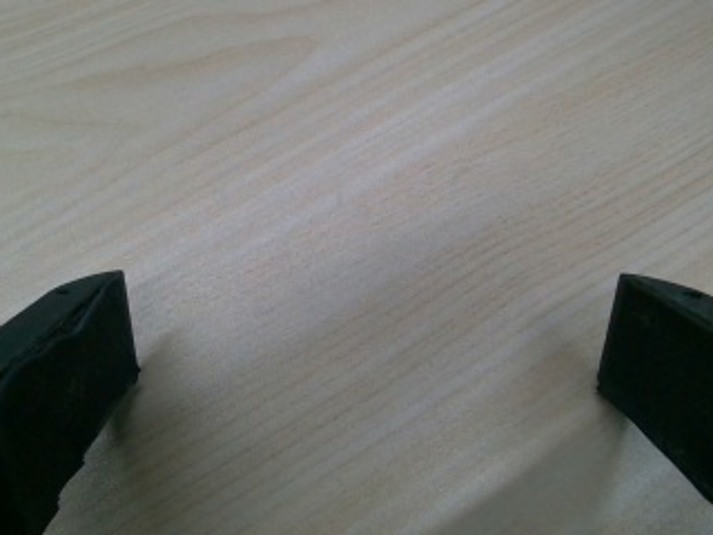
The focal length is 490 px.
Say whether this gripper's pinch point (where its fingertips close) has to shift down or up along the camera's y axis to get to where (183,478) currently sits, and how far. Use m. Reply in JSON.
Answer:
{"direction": "down", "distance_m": 0.032}

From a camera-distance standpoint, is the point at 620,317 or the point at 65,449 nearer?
the point at 65,449

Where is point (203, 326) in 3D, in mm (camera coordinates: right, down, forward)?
(-33, 13, 101)

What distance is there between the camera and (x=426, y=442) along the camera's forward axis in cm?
9.4

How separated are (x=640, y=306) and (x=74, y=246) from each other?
114 mm

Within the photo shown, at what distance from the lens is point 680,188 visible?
12.4 centimetres

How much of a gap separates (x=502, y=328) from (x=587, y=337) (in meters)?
0.018

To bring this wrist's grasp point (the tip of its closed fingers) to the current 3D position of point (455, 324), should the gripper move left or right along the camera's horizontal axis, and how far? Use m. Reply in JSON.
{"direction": "right", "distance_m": 0.019}

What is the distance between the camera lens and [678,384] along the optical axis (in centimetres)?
7.5

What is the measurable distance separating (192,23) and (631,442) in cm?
15.3

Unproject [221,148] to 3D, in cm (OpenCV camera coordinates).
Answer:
(-3.4, -3.0, 12.1)

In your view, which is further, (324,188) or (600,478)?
(324,188)

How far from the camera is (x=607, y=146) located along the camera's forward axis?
129mm

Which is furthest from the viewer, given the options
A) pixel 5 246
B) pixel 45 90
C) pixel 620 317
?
pixel 45 90

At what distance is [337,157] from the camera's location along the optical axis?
122 millimetres

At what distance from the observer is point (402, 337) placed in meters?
0.103

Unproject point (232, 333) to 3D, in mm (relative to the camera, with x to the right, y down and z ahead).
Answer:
(-26, 14, 101)

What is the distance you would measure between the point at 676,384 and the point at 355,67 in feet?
0.350

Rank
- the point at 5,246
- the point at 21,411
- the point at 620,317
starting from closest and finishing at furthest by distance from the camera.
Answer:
the point at 21,411, the point at 620,317, the point at 5,246

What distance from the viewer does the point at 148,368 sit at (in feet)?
0.316

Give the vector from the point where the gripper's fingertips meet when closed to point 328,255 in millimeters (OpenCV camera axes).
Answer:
(-8, -10, -4)

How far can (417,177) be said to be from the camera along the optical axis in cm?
12.1

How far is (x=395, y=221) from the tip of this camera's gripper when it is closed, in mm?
20

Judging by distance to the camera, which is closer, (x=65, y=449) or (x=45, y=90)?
(x=65, y=449)

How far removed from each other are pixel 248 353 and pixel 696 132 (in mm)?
128

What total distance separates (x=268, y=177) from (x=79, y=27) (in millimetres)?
80

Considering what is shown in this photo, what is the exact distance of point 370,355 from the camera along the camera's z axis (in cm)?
10.1
